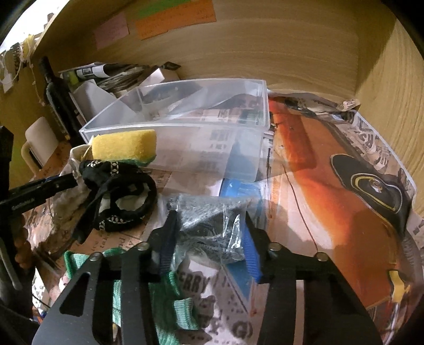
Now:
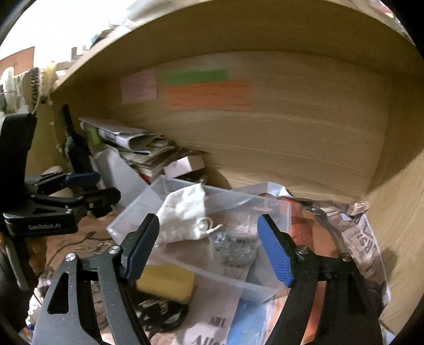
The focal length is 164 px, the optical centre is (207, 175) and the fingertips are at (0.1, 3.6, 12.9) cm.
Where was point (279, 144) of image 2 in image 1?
[248, 43]
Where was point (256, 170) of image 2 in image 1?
[231, 73]
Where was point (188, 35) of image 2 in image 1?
out of view
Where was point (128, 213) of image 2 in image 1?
[99, 117]
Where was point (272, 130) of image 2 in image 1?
[239, 32]
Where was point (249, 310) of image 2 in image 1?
[237, 189]
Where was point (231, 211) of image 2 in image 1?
[209, 109]
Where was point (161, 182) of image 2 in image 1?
[135, 91]
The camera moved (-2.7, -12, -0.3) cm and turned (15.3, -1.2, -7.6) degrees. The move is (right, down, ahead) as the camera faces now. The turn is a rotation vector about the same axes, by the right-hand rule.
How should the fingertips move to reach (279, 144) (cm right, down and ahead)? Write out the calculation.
In image 1: (248, 43)
Lens distortion: too large to triangulate
Depth ≈ 31.6 cm
Right of the camera ≈ 14.9 cm
Down from the camera ≈ -6.6 cm
From the fingertips = (right, down, depth) - fingertips = (14.9, -6.6, 31.6) - (0.1, 3.6, 12.9) = (14.8, -10.2, 18.7) cm
Between the fingers? no
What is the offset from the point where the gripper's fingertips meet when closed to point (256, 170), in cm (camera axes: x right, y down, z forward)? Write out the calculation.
In image 1: (231, 73)
Lens distortion: too large to triangulate
Depth ≈ 36.9 cm
Right of the camera ≈ 11.2 cm
Down from the camera ≈ -1.2 cm
From the fingertips = (right, down, depth) - fingertips = (11.2, -1.2, 36.9) - (0.1, 3.6, 12.9) = (11.1, -4.8, 24.0) cm
Between the fingers? no
